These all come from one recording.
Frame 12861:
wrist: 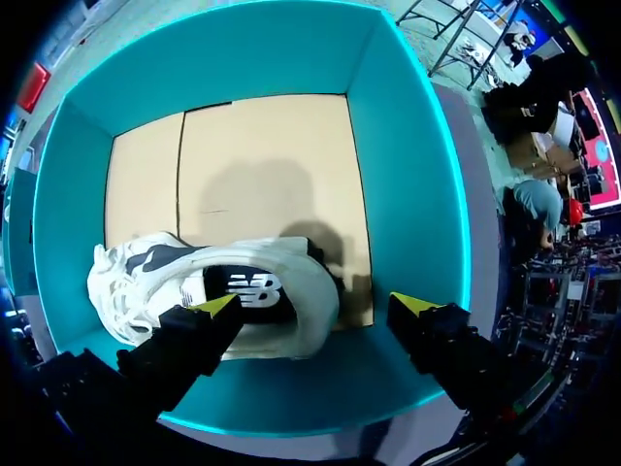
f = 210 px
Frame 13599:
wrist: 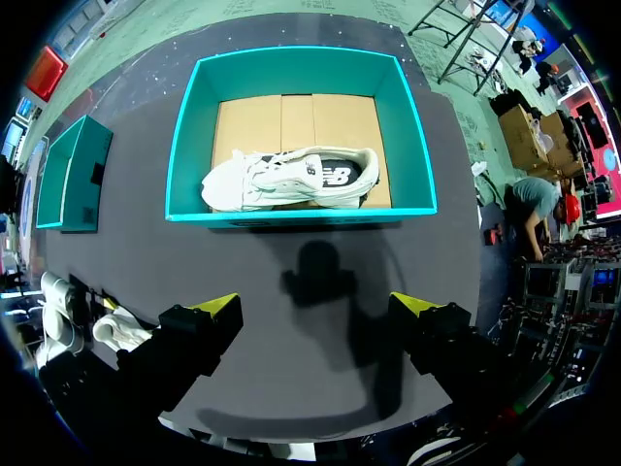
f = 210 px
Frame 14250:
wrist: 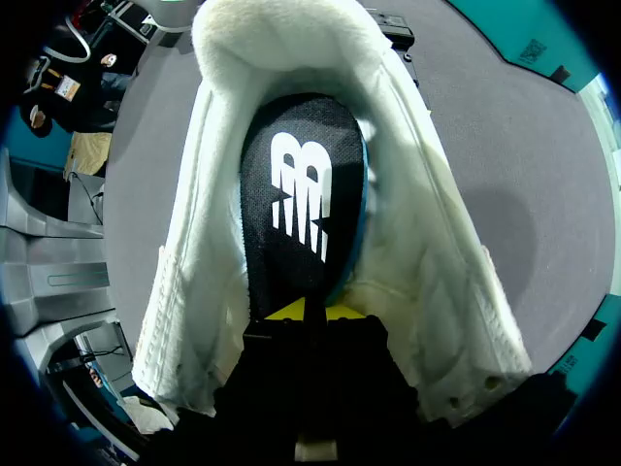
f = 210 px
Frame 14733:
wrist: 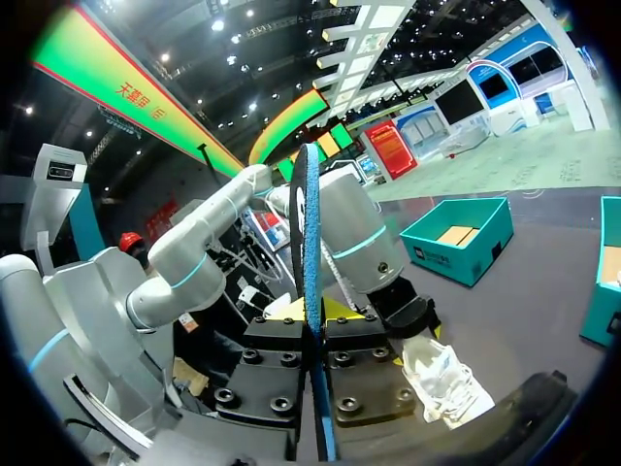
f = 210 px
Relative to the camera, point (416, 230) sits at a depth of 805 mm.
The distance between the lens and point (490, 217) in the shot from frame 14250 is 110 mm.
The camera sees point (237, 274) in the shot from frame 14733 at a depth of 2355 mm.
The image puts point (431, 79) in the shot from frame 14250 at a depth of 121 mm.
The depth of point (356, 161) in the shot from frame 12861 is 223 mm.
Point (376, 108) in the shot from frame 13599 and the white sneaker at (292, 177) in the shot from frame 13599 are 294 mm apart.
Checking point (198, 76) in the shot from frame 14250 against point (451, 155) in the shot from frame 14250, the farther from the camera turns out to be point (198, 76) in the shot from frame 14250.
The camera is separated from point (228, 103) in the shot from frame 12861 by 208 mm.
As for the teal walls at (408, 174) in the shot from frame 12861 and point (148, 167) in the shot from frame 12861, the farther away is point (148, 167) in the shot from frame 12861.
